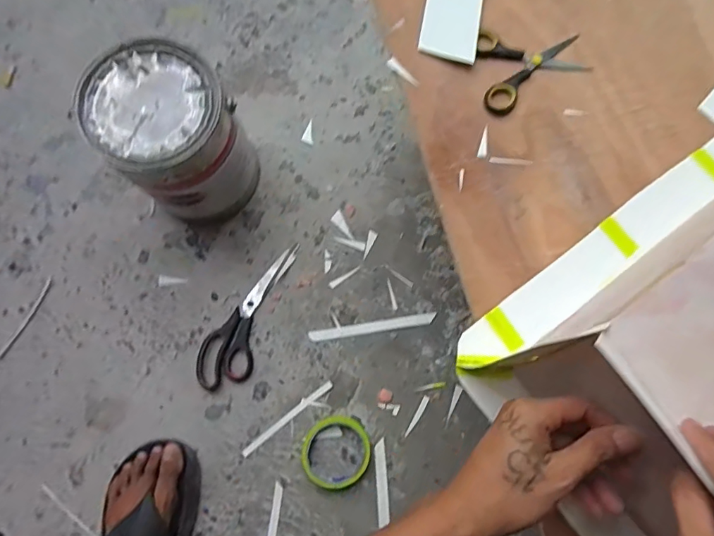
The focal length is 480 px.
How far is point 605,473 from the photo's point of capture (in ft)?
1.117

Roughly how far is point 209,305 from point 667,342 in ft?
1.892

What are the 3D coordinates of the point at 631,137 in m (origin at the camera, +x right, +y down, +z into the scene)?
(0.291, -0.138, 0.493)

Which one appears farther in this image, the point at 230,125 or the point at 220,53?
the point at 220,53

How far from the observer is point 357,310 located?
2.300 ft

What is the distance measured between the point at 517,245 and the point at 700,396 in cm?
20.5

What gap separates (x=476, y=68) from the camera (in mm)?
510

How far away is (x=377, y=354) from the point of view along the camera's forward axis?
68.7 centimetres

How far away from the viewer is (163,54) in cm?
56.9

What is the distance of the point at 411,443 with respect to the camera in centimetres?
65.9

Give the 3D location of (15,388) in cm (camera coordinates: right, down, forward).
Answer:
(-48.3, 17.1, 69.8)

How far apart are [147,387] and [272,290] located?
21.9 centimetres

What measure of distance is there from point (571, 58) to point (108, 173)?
0.664 meters

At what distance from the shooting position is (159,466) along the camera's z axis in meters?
0.632

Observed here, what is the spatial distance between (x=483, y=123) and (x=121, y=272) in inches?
21.71

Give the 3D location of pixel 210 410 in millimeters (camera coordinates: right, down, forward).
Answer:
(-204, 199, 677)

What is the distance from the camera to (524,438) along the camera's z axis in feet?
1.042

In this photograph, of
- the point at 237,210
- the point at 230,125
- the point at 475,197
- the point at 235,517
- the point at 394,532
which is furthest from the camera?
the point at 237,210

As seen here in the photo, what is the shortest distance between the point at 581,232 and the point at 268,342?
0.443 metres

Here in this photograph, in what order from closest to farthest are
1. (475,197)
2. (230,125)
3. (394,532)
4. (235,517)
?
(394,532) < (475,197) < (230,125) < (235,517)

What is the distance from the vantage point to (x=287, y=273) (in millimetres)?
712

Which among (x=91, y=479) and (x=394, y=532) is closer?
(x=394, y=532)

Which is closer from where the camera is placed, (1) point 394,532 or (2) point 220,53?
(1) point 394,532
